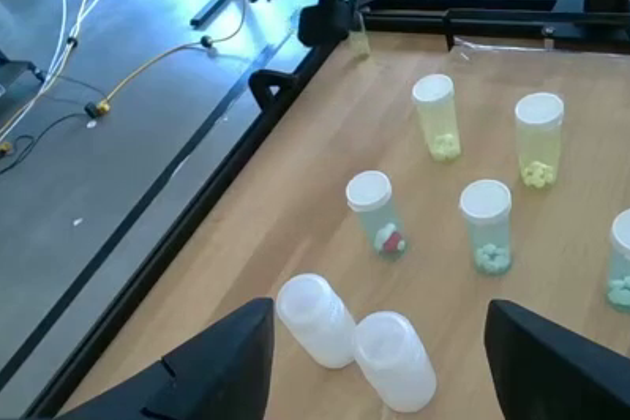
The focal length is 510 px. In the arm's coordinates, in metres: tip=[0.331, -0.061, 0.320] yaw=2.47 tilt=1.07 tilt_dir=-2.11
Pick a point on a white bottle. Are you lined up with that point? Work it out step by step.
White bottle: at (313, 313)
Where the gripper would land if lowered vertically: below the image
Gap right in the image ~ -0.053 m
Gap up in the image ~ 0.089 m
Image right, in the arm's axes = (cos(yaw), sin(yaw)) = (cos(2.47), sin(2.47)) = (-0.783, 0.622)
Image up, in the arm's axes = (-sin(yaw), cos(yaw)) = (-0.622, -0.783)
Move = gap right * image right + gap up * image up = -0.053 * (-0.783, 0.622) + 0.089 * (-0.622, -0.783) = (-0.014, -0.103) m
Goal = tip + move = (0.331, -0.061) + (-0.014, -0.103) = (0.317, -0.164) m
Distance to move = sqrt((-0.014)**2 + (-0.103)**2) = 0.104 m
Lined up (within 0.02 m)? 0.104 >= 0.02, so no
